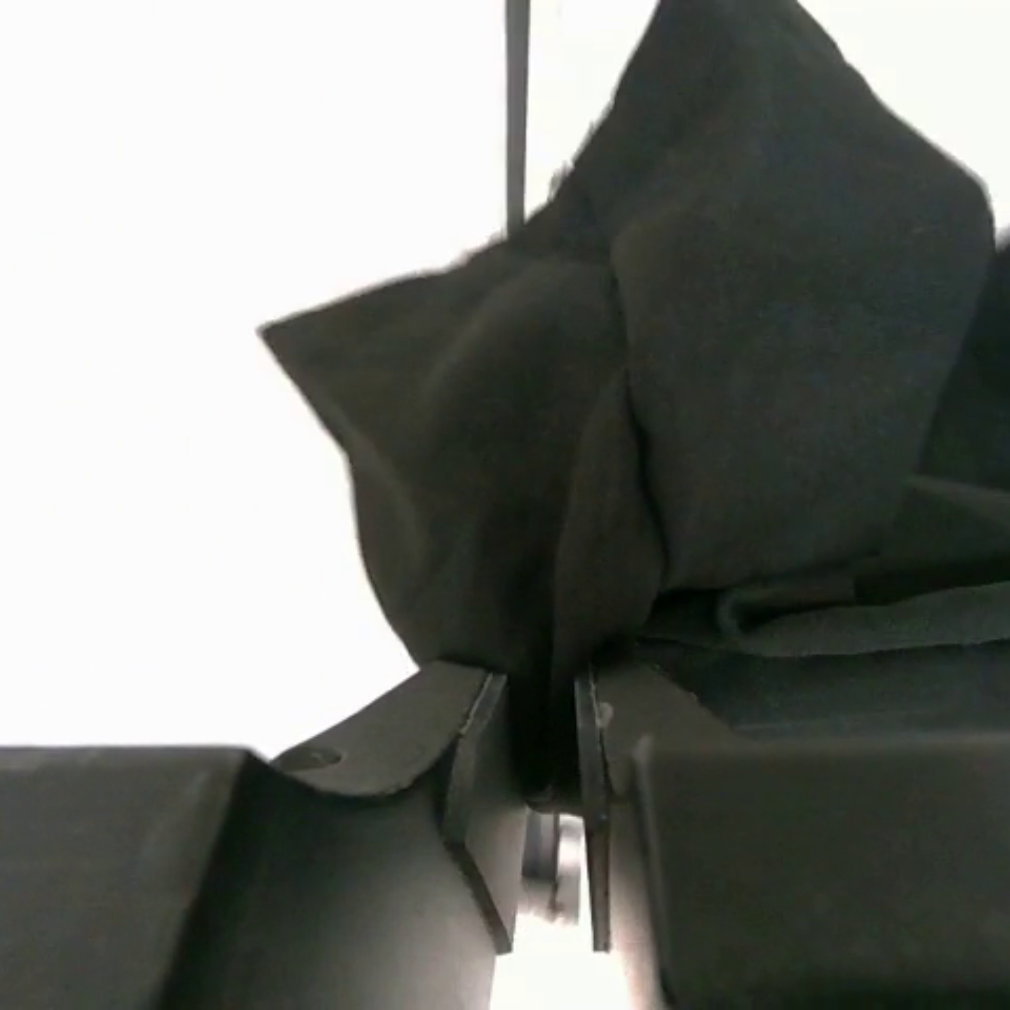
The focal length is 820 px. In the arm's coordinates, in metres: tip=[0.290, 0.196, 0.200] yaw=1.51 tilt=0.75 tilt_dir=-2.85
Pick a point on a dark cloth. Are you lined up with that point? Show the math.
Dark cloth: pixel (745, 419)
Spot straight below the gripper: (717, 471)
Error right in the image ≈ 0.035 m
Error up in the image ≈ 0.035 m
Image right, in the arm's axes = (cos(yaw), sin(yaw)) = (cos(1.51), sin(1.51)) = (0.061, 0.998)
Image up, in the arm's axes = (-sin(yaw), cos(yaw)) = (-0.998, 0.061)
Move = error right * image right + error up * image up = 0.035 * (0.061, 0.998) + 0.035 * (-0.998, 0.061) = (-0.033, 0.037) m
New position = tip + move = (0.290, 0.196) + (-0.033, 0.037) = (0.257, 0.233) m
Distance to move = sqrt((-0.033)^2 + 0.037^2) = 0.050 m
Lined up (within 0.02 m)? 0.050 >= 0.02, so no
